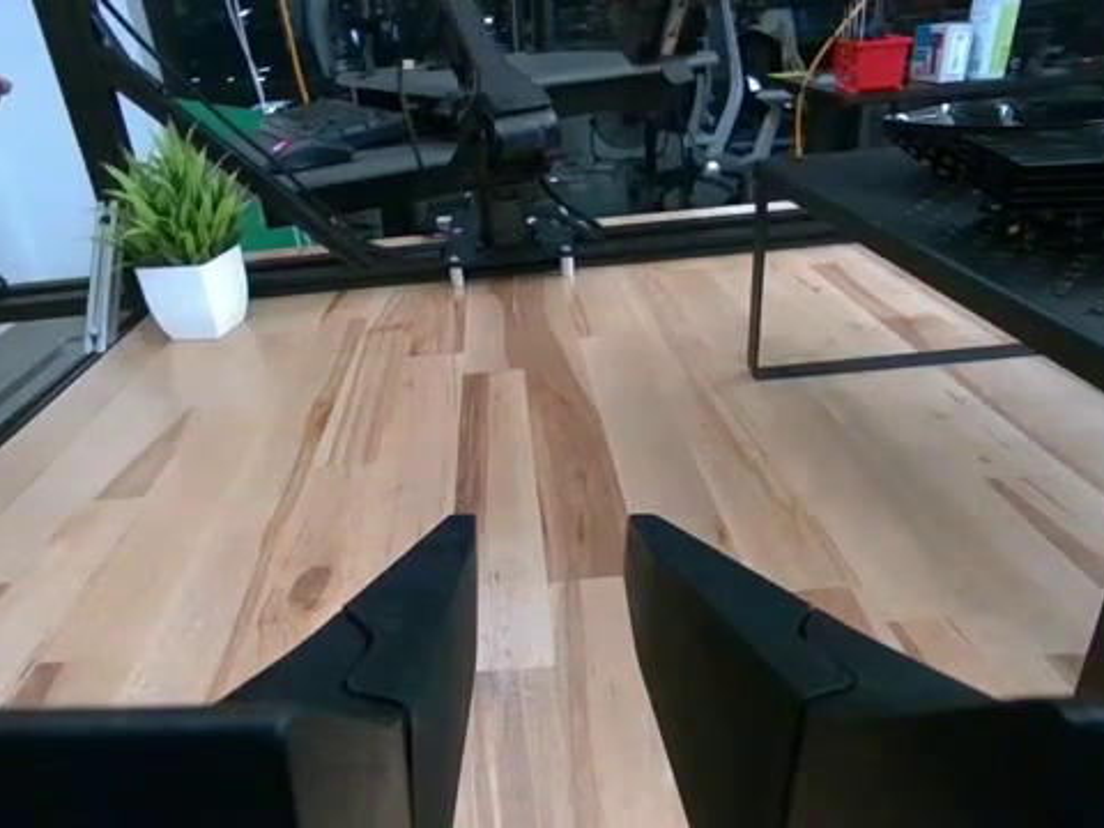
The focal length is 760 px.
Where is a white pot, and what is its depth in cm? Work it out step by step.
Location: (196, 290)
Edge pixels: (149, 309), (246, 288)
Size in the image = sqrt((246 - 149)^2 + (309 - 288)^2) = 99 px
Physical size ≈ 8.0 cm
Distance from the camera = focal length * physical size / size in the image = 760 * 8.0 / 99 = 61.4 cm
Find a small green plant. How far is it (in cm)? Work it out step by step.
Location: (182, 198)
Edge pixels: (116, 236), (226, 173)
Size in the image = sqrt((226 - 116)^2 + (236 - 173)^2) = 127 px
Physical size ≈ 9.8 cm
Distance from the camera = focal length * physical size / size in the image = 760 * 9.8 / 127 = 58.6 cm
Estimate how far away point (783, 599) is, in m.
0.078
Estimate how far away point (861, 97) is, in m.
2.057
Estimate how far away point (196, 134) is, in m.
0.661
